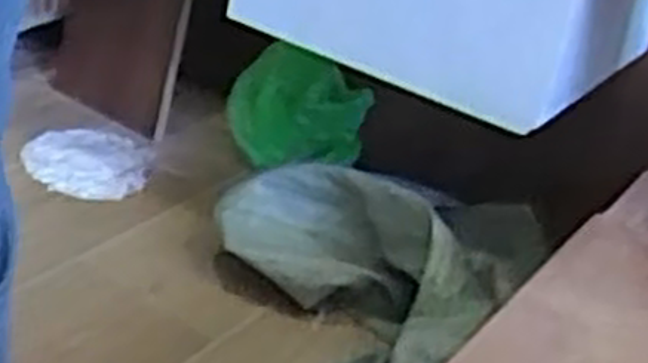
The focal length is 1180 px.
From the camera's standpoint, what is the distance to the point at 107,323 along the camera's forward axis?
53.58 inches

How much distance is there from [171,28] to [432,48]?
52.2 centimetres

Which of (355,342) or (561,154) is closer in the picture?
(355,342)

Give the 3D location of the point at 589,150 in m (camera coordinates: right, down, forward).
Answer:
(0.319, -0.039, 1.487)

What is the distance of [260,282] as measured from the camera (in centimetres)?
142.2

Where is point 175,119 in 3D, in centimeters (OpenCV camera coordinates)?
(-20.7, -8.7, 163.7)

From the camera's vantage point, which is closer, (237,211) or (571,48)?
(571,48)

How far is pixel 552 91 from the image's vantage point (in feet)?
4.01

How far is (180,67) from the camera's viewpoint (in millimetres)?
1643

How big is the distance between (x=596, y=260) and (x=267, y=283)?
42.7 cm

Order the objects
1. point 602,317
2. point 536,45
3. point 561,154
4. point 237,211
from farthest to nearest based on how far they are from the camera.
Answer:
point 561,154 > point 237,211 > point 536,45 > point 602,317

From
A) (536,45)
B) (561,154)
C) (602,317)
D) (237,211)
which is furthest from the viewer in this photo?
(561,154)

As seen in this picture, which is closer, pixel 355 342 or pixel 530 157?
pixel 355 342

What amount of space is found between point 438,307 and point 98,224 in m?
0.47

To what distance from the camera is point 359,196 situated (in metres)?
1.40

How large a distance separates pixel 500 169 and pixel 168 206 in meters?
0.45

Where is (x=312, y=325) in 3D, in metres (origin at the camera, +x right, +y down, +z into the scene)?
(-0.014, 0.162, 1.348)

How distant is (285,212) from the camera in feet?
4.51

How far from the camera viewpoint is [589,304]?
3.454 feet

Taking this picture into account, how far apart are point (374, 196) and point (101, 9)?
1.725 feet

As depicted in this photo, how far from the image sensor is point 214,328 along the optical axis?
4.466 feet

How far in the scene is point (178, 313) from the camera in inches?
54.33

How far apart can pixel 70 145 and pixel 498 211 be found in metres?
0.58
